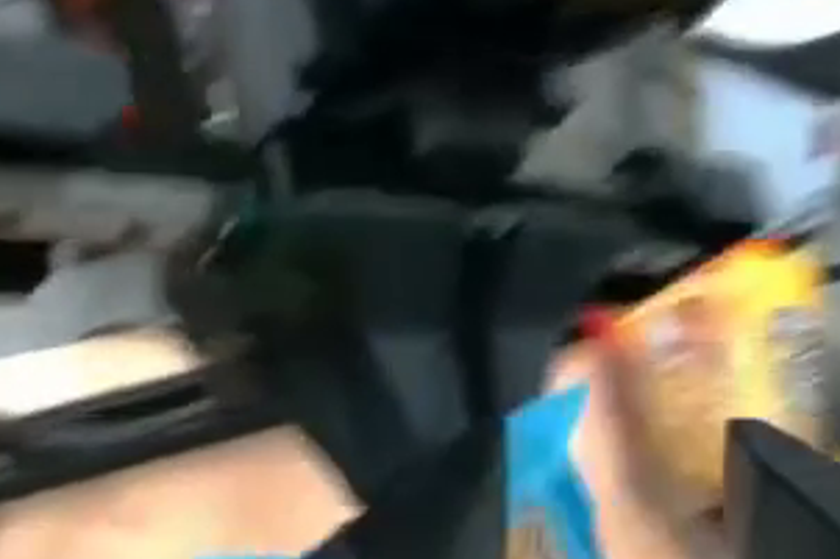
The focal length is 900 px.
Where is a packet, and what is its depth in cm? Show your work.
Position in the image: (719, 346)
Opposite edges: (629, 425), (820, 329)
Size in pixels = √((820 − 629)² + (425 − 329)²) = 214 px
True size ≈ 12.7 cm
Distance = focal length × true size / size in pixels = 900 × 12.7 / 214 = 53.4 cm
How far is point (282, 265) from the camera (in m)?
0.146
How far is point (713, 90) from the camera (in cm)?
217.1
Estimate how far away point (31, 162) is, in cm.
13.4
